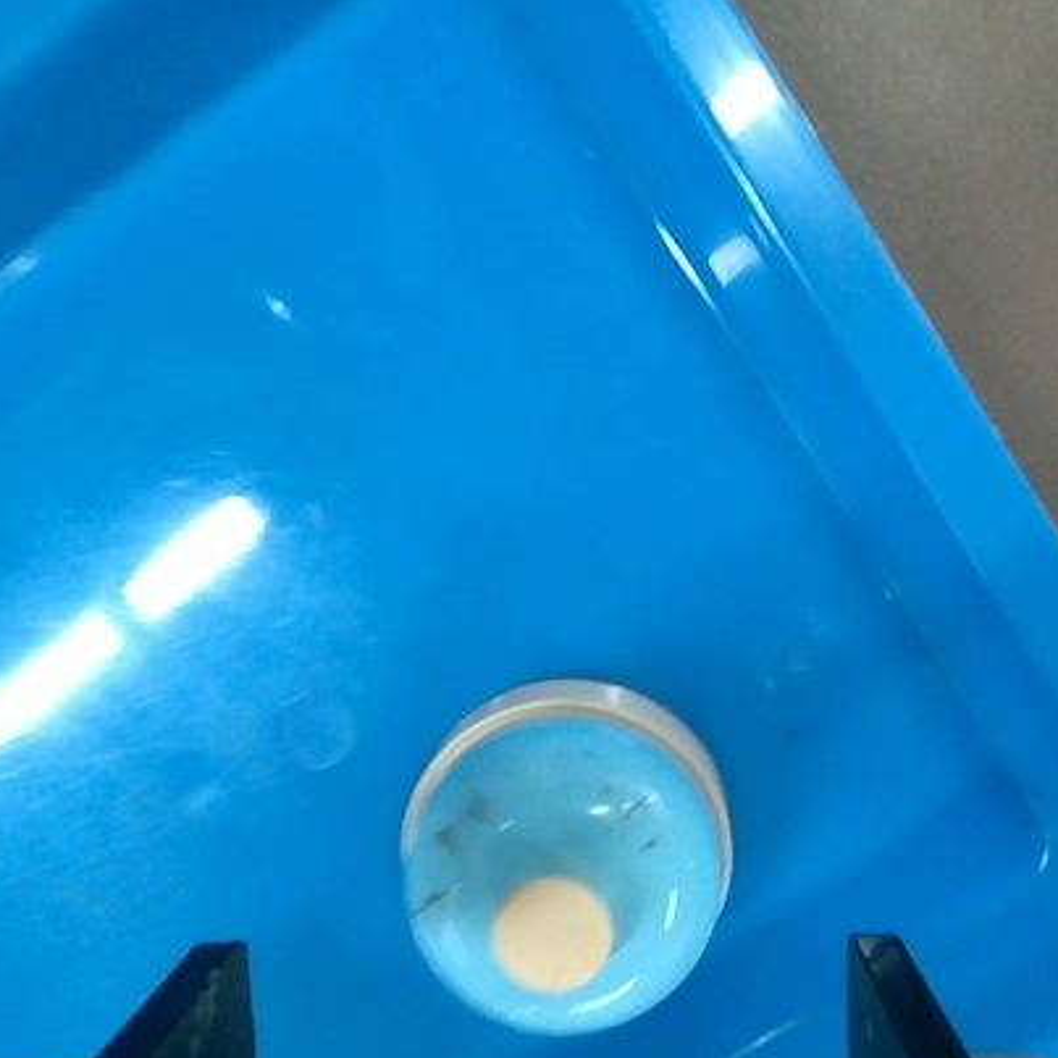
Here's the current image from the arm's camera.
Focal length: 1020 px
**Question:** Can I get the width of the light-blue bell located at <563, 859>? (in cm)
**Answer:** 6.1

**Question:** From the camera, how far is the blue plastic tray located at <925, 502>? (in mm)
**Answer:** 170

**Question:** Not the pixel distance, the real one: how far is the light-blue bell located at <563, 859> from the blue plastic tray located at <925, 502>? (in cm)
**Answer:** 8.6

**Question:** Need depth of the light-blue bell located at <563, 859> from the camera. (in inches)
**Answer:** 6.9

